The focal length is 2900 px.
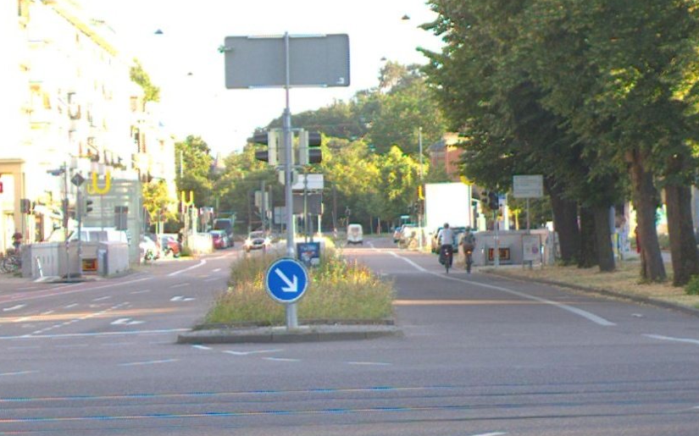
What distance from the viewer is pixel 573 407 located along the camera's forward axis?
23794mm

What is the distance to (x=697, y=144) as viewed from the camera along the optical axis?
62.9 m

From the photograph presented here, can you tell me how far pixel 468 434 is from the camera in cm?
2098

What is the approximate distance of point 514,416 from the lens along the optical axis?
2285 cm

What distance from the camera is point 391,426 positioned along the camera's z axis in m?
22.1

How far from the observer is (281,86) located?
46.3 m

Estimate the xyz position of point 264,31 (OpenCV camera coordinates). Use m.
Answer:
(-1.35, -2.94, 46.21)

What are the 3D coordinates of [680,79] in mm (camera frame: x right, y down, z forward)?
(6977, -2911, 61208)

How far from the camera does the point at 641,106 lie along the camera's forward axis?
60360mm

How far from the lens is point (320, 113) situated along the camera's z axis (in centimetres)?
4632

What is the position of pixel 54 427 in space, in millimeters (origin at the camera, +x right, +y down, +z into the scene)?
(-2313, 1640, 22746)

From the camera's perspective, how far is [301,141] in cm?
4626
